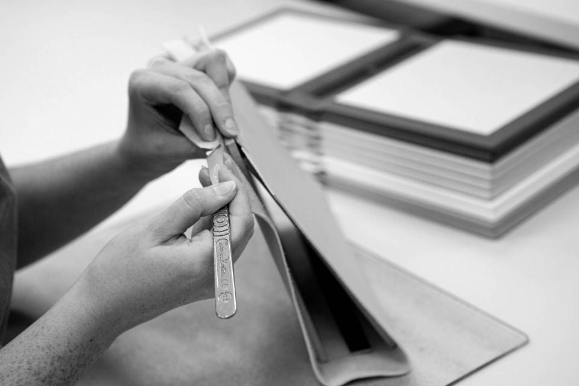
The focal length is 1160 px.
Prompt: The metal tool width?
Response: Approximately 1.1 centimeters.

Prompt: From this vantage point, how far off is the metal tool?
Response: Approximately 82.4 centimeters.

